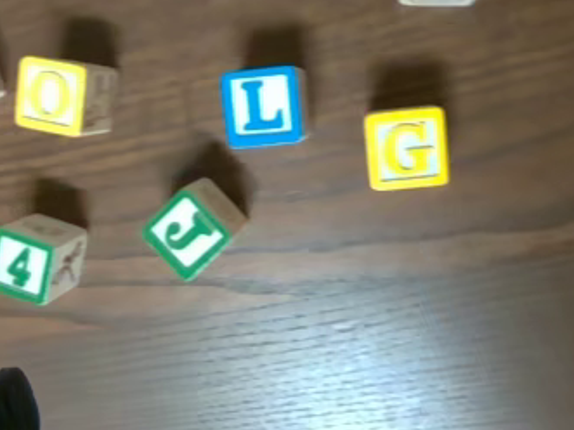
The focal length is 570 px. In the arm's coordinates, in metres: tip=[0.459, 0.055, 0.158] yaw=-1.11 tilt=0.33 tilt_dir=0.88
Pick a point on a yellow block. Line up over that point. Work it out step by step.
Yellow block: at (406, 134)
Where the gripper would land: (355, 227)
Offset right in the image ~ 0.020 m
Offset up in the image ~ 0.043 m
Image right, in the arm's axes = (cos(yaw), sin(yaw)) = (cos(-1.11), sin(-1.11)) = (0.445, -0.896)
Image up, in the arm's axes = (-sin(yaw), cos(yaw)) = (0.896, 0.445)
Move = offset right * image right + offset up * image up = 0.020 * (0.445, -0.896) + 0.043 * (0.896, 0.445) = (0.047, 0.001) m
Goal = tip + move = (0.459, 0.055) + (0.047, 0.001) = (0.506, 0.056) m
Distance to move = sqrt(0.047**2 + 0.001**2) = 0.047 m
Lined up already (within 0.02 m)? 0.047 >= 0.02, so no
